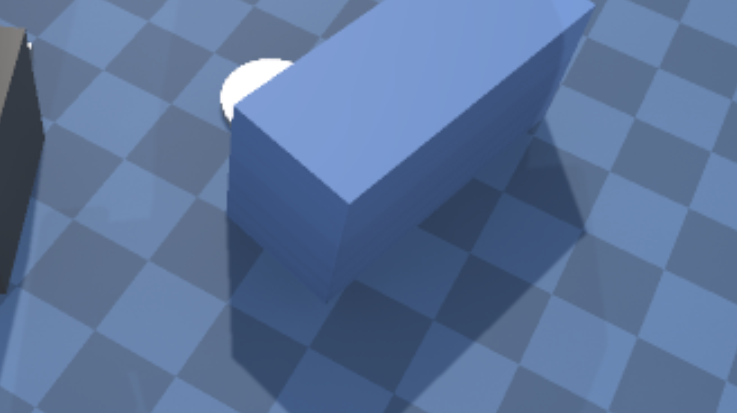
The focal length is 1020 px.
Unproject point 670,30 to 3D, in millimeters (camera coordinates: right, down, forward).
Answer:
(77, -45, 269)

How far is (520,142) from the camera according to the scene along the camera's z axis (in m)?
0.240

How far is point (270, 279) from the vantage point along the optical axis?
0.209 meters

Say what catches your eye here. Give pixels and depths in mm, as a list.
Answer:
- block [398, 111]: 192 mm

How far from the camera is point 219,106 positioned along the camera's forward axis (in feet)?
0.764

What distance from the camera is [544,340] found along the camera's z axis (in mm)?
211

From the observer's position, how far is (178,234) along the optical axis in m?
0.212

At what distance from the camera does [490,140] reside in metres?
0.222

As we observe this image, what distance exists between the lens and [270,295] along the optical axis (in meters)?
0.207

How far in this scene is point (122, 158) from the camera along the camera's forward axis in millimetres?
221

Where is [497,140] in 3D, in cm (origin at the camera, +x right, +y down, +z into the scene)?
(2.8, -1.5, 22.7)
